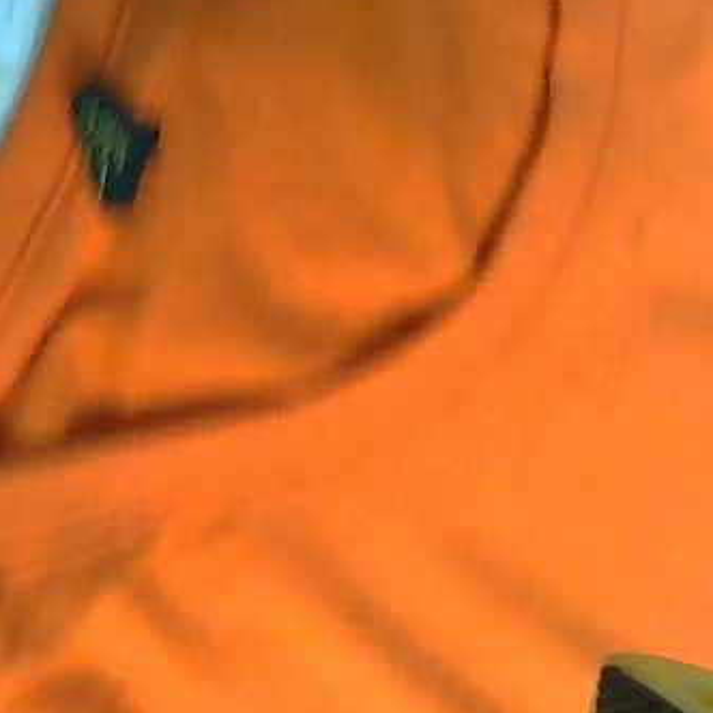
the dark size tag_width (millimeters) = 13
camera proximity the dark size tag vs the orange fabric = dark size tag
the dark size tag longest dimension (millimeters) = 18
